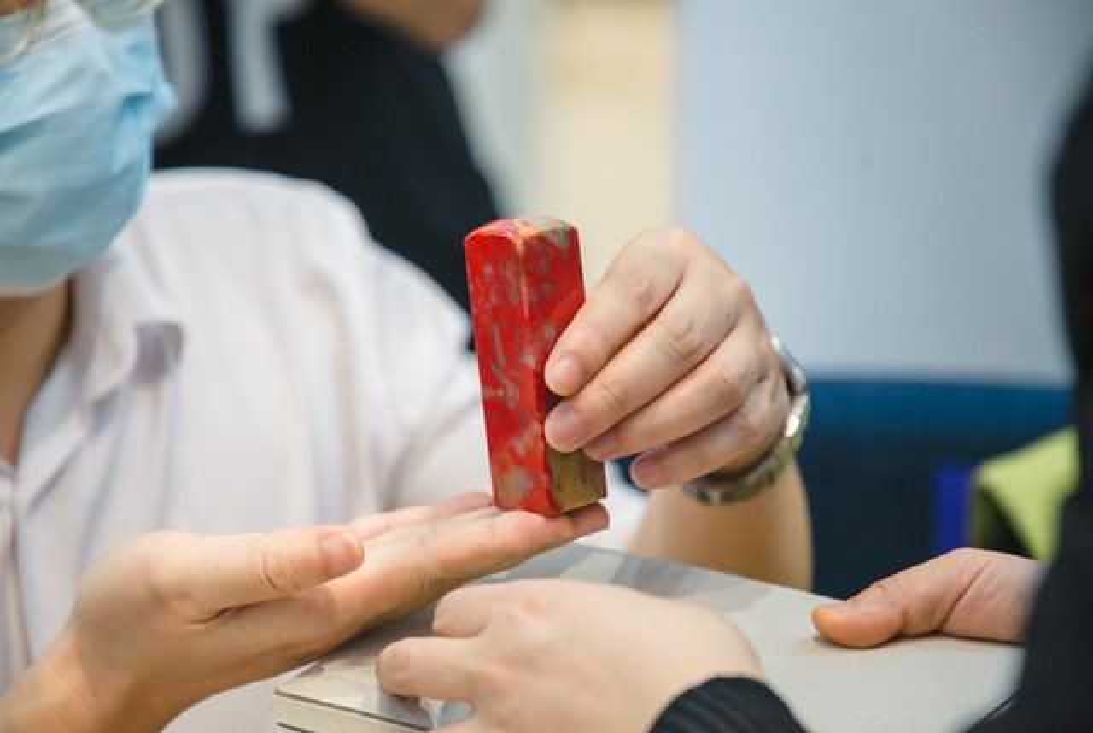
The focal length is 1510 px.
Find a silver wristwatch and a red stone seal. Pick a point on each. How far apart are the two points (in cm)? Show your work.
Silver wristwatch: pixel (772, 458), depth ≈ 51.0 cm
Red stone seal: pixel (516, 357), depth ≈ 45.4 cm
Gap across the image ≈ 9.2 cm
Depth gap = 51.0 − 45.4 = 5.6 cm
Distance = √(gap across the image² + depth gap²) = √(9.2² + 5.6²) = 10.8 cm
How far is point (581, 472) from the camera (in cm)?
47.2
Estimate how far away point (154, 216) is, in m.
0.634
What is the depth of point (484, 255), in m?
0.452
